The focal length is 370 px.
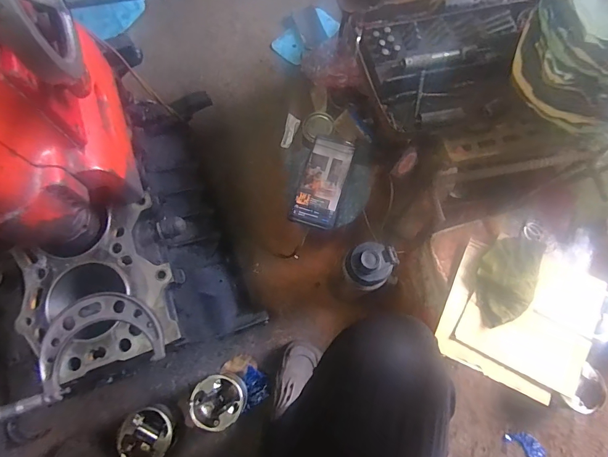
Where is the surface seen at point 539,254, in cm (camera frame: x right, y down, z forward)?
(39.7, 4.4, 61.7)

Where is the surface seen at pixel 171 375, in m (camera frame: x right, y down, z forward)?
(-0.261, 0.287, 0.719)

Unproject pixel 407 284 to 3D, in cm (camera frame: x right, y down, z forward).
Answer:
(22.0, 11.8, 77.6)

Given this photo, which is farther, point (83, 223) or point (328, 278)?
point (328, 278)

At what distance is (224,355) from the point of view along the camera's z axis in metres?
0.74

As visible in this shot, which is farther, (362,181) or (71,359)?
(362,181)

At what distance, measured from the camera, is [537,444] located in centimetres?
69.9

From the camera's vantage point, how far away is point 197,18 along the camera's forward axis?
97.4 centimetres

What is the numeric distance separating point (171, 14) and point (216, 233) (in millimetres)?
660

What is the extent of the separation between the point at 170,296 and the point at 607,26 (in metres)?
0.60

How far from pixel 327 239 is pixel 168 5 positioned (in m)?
0.75

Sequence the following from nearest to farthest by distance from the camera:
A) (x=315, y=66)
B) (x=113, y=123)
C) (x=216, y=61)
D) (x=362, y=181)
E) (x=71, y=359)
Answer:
(x=71, y=359), (x=113, y=123), (x=362, y=181), (x=315, y=66), (x=216, y=61)

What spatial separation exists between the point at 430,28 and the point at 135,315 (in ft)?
1.76

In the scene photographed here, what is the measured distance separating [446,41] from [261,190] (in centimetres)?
47.9

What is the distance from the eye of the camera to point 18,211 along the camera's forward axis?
34.0 cm

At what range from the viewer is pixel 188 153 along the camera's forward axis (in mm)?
788

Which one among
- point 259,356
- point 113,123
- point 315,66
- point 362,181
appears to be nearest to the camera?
point 113,123

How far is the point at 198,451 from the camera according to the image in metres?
0.68

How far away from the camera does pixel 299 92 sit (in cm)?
90.9

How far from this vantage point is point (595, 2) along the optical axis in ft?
1.33

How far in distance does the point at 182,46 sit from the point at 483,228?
83.7 cm

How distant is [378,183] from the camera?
0.72m
